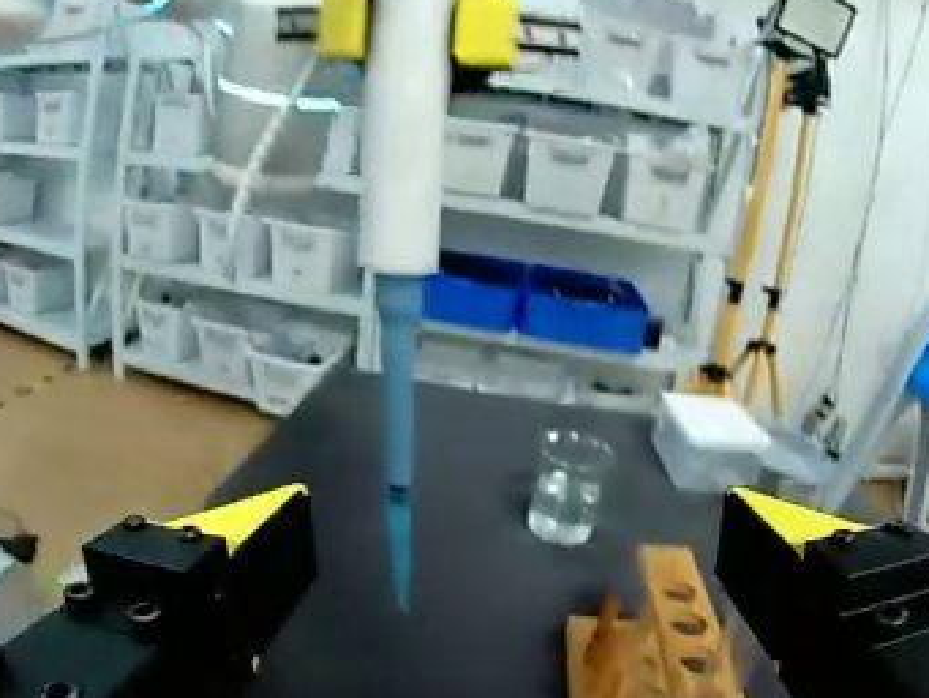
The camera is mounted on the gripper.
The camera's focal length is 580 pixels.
object width the white box seen at x=568, y=167 - 0.24 metres
